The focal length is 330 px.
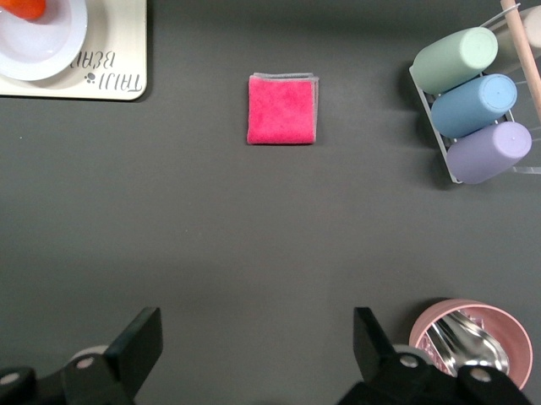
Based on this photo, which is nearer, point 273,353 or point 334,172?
point 334,172

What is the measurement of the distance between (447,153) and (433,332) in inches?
13.03

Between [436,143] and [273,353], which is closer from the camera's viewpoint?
[436,143]

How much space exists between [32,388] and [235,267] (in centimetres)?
54.0

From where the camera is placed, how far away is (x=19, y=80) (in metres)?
0.600

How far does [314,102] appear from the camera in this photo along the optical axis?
57.7 centimetres

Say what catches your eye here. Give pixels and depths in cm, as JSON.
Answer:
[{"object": "plate", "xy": [46, 41], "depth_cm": 58.8}]

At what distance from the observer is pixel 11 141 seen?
615 mm

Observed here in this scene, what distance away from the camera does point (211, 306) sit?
64.4 centimetres

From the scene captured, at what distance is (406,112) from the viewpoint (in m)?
0.585

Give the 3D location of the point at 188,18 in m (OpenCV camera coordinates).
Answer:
(-0.149, -0.331, 0.577)

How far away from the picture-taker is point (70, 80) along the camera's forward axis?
0.595 meters

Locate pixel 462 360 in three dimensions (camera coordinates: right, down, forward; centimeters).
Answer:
(35.4, 29.3, 60.3)

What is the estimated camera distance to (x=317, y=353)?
64.9cm

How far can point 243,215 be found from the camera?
2.029 feet

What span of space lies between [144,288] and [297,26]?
1.872 ft

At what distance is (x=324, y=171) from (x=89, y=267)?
49.3 centimetres
